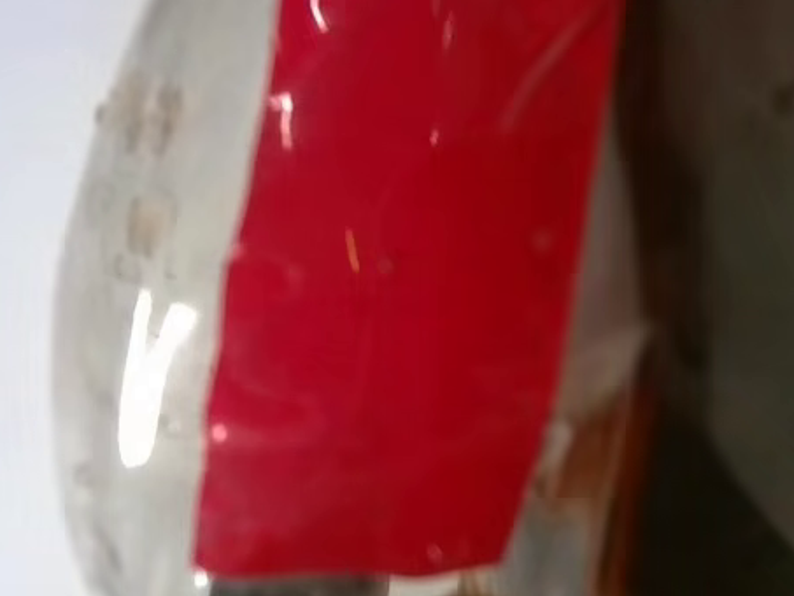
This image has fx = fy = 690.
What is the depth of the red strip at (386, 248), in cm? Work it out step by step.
Real size: about 5.5 cm
Opposite edges: (242, 223), (572, 281)
Size in pixels = sqrt((572 - 242)^2 + (281 - 223)^2) = 335 px
Distance from the camera = focal length * real size / size in pixels = 690 * 5.5 / 335 = 11.3 cm
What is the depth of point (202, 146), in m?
0.14
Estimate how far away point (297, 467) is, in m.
0.09
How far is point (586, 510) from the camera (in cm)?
9.7
